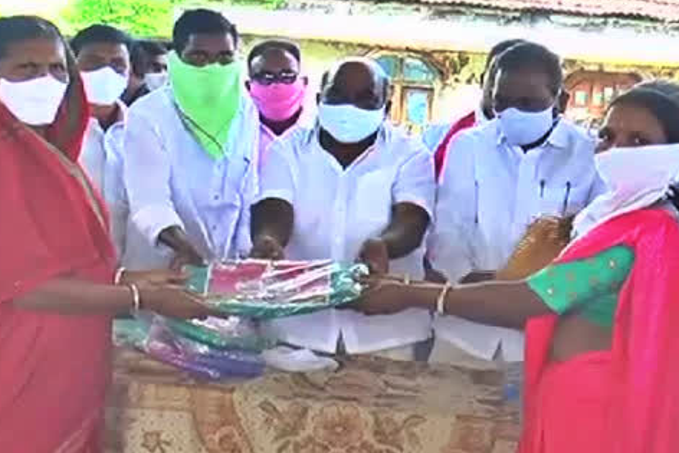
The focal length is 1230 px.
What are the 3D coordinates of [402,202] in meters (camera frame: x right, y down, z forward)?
(0.16, -0.06, 3.08)

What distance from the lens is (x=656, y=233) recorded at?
87.3 inches

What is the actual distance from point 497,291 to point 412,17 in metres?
0.82

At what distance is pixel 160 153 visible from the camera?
292 centimetres

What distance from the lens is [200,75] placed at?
9.59ft

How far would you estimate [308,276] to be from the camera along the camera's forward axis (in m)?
2.78

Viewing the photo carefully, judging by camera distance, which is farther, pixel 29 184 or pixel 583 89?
pixel 583 89

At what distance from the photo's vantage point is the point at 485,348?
9.73ft

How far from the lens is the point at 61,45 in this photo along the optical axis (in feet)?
8.01

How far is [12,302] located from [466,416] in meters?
1.00

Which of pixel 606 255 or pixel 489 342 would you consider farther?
pixel 489 342

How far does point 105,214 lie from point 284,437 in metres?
0.63

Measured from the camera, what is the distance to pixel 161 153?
9.57 feet

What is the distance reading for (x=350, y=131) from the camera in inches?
117

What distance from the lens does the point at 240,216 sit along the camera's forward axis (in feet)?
9.90

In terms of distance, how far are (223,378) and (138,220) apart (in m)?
0.41

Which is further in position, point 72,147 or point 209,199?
point 209,199

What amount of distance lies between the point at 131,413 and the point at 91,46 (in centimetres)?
87

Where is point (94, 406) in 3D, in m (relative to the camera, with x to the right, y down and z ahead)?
(-0.51, 0.37, 2.53)

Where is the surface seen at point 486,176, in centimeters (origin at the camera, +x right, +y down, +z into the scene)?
(37, -13, 316)

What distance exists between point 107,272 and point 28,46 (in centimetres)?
47
